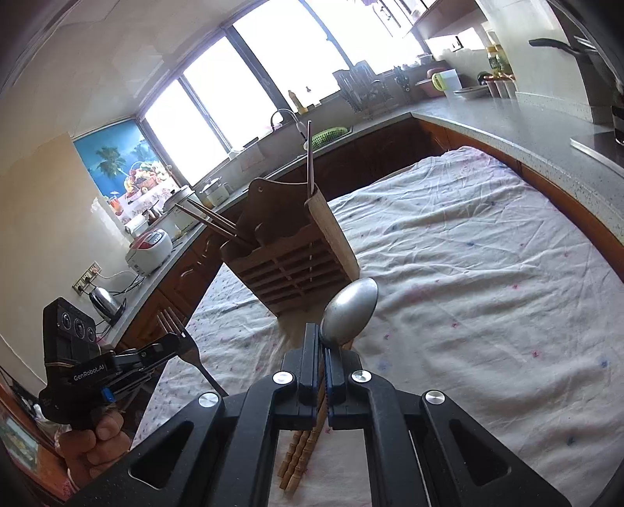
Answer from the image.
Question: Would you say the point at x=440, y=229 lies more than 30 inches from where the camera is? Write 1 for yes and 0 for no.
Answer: 0

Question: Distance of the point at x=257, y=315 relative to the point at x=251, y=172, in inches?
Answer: 69.5

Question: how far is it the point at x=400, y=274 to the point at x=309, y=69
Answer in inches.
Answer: 76.6

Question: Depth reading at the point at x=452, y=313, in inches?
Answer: 8.4

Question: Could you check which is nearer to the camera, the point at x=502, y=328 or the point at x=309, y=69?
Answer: point at x=502, y=328

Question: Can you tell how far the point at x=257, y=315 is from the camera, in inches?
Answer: 15.7

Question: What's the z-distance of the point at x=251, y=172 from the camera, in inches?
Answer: 73.4

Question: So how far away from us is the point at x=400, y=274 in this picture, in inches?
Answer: 11.6

